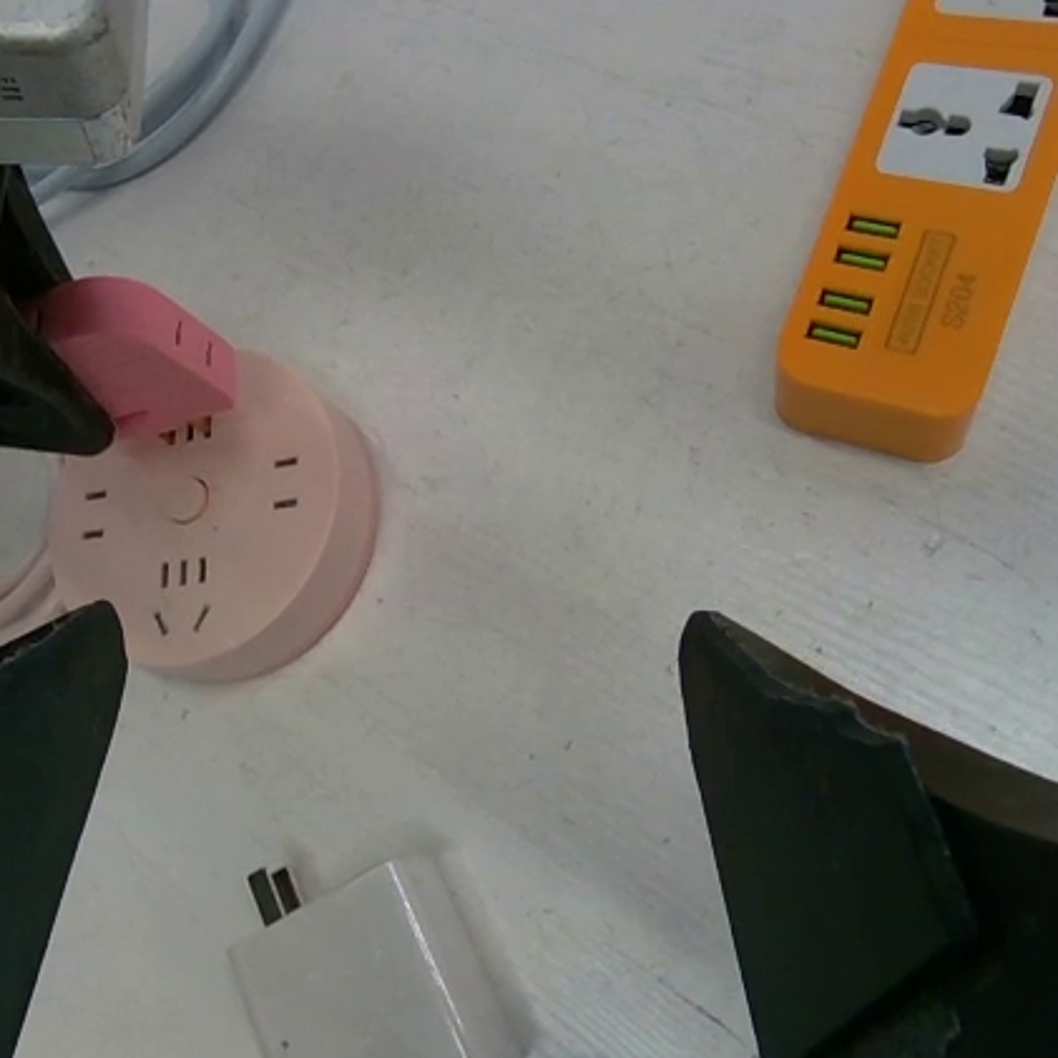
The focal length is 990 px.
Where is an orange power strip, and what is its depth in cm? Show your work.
Position in the image: (910, 282)
Edges: (860, 129), (1050, 195)
Size in the image = sqrt((1050 - 860)^2 + (195 - 129)^2) = 201 px
Physical size: about 4.9 cm
Depth = focal length * physical size / size in the image = 990 * 4.9 / 201 = 24.1 cm
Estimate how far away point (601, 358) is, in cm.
29.5
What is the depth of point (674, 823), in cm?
25.1
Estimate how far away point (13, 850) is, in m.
0.11
